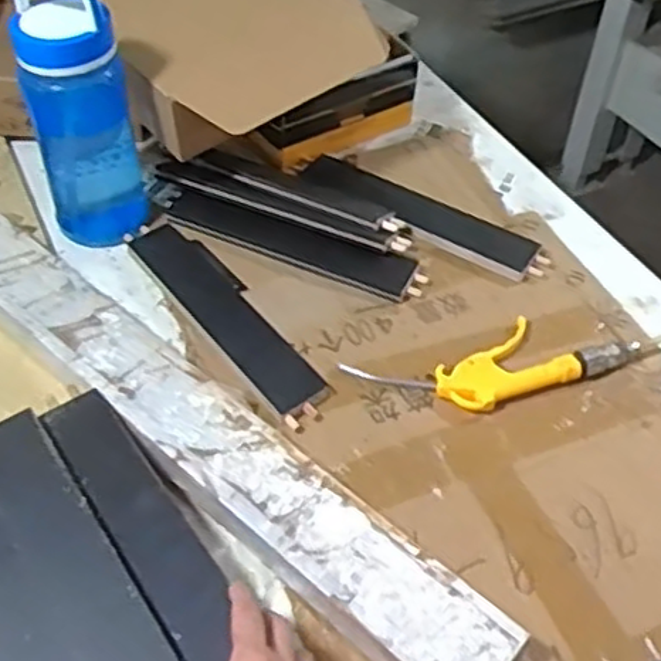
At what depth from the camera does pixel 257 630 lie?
565 mm

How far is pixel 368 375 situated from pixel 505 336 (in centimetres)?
14.4

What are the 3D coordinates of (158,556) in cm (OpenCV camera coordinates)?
(-12.5, 16.2, 63.0)

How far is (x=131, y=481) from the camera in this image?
649 mm

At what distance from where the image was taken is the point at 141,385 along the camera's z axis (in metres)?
0.736

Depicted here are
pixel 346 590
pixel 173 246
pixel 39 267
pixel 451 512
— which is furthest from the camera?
pixel 173 246

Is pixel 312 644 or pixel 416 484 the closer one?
pixel 312 644

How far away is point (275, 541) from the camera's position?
0.652 m

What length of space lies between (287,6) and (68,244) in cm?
34.8

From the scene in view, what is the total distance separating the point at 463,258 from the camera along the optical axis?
909 mm

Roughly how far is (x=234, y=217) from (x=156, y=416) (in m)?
0.311

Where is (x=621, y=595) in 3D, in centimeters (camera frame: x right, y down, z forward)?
(22.5, 20.2, 68.8)

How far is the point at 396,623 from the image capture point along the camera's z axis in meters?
0.622

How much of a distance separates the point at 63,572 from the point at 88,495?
60mm

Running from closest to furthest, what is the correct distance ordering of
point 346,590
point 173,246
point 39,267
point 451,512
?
point 346,590 → point 451,512 → point 39,267 → point 173,246

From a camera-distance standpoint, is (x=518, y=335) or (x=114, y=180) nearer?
(x=518, y=335)

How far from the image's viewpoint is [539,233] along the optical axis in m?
0.958

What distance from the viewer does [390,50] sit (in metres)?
1.004

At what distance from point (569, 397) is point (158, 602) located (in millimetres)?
409

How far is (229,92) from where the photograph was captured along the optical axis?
2.764 feet

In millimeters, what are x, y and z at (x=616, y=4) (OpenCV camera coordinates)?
(646, -736, 1877)

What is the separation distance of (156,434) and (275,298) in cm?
22.1

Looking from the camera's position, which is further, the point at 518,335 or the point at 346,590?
the point at 518,335
